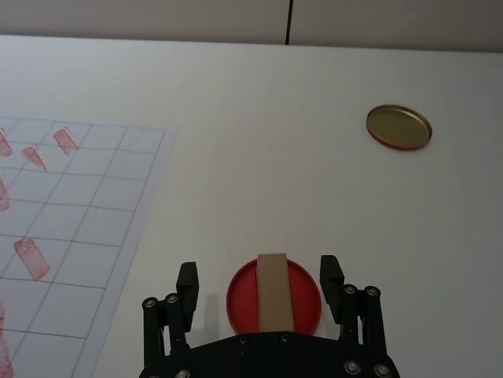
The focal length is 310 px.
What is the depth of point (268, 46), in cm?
37.9
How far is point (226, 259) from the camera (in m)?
0.229
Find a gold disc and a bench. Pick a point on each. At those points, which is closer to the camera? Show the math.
Gold disc: at (399, 127), depth ~ 30.3 cm
Bench: at (259, 180), depth ~ 27.0 cm
Depths: 27.0 < 30.3
Closer: bench
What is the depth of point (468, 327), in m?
0.205
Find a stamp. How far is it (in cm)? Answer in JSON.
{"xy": [274, 290], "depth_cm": 18.0}
